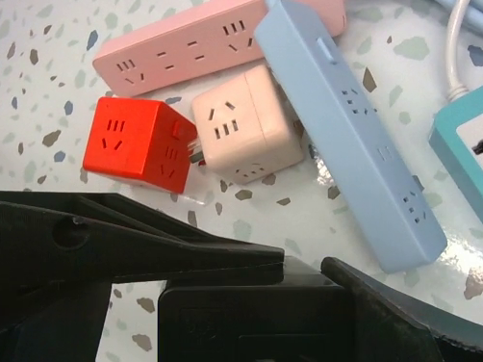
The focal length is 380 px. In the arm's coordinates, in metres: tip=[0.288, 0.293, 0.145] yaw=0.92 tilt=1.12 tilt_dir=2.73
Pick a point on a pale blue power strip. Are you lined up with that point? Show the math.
Pale blue power strip: at (398, 224)
Going straight down, the gripper lands at: (213, 266)
Offset right in the picture: about 0.068 m
Offset up in the picture: about 0.025 m
Picture right, in the arm's axes = (cos(yaw), sin(yaw)) = (cos(0.92), sin(0.92)) = (0.606, 0.796)
Picture up, in the arm's axes = (-sin(yaw), cos(yaw)) = (-0.796, 0.606)
Move = offset right * picture right + offset up * picture up = 0.068 * (0.606, 0.796) + 0.025 * (-0.796, 0.606) = (0.021, 0.069) m
Goal = tip + move = (0.288, 0.293) + (0.021, 0.069) = (0.309, 0.362) m
Length of the move = sqrt(0.021^2 + 0.069^2) = 0.072 m
Lined up (within 0.02 m)? 0.072 >= 0.02, so no
